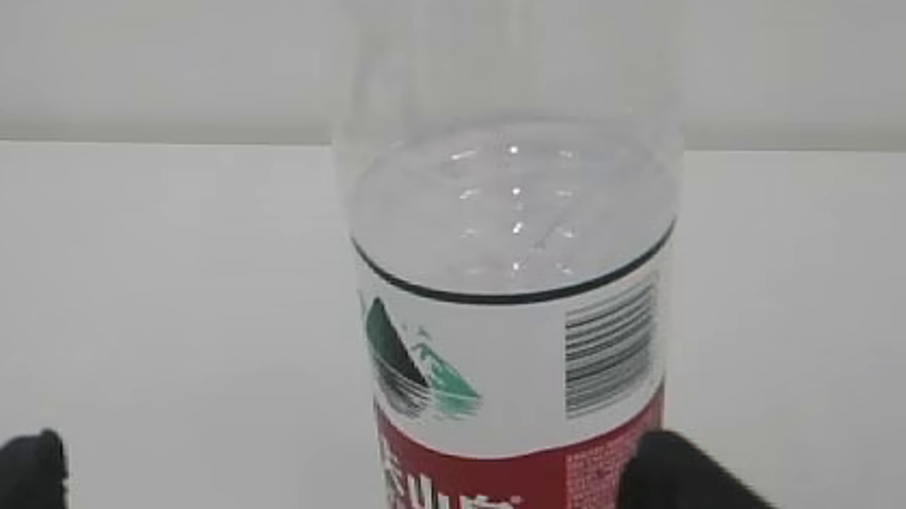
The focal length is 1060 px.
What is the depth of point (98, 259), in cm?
43.9
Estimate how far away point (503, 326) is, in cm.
18.5
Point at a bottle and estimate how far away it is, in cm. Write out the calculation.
Position in the image: (508, 139)
Endpoints: (352, 241), (667, 241)
Size in pixels = 667 - 352 = 315 px
Physical size: about 5.6 cm
Distance from the camera = focal length * physical size / size in pixels = 1060 * 5.6 / 315 = 18.8 cm
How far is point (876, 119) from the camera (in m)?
0.451
